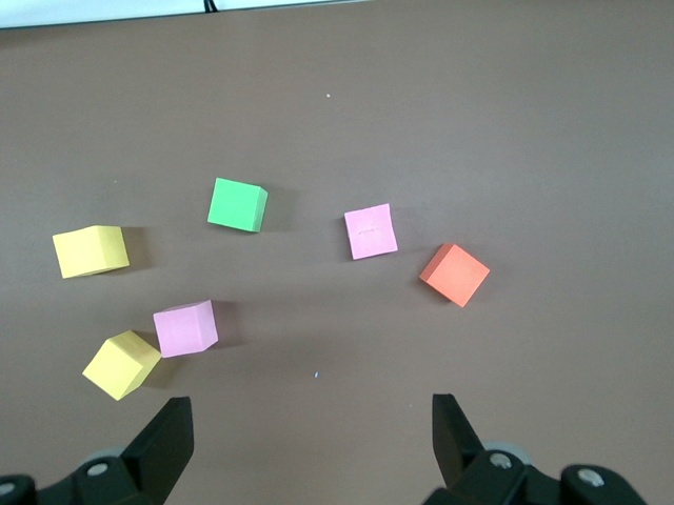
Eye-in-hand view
The sideways correction needed to align the end effector with the pink block @ <369, 225> is 53 millimetres right.
Lining the jaws up with the green block @ <237, 204> requires a translation of 120 millimetres left and 81 millimetres up.
The orange cube sits 403 millimetres from the gripper's fingertips.
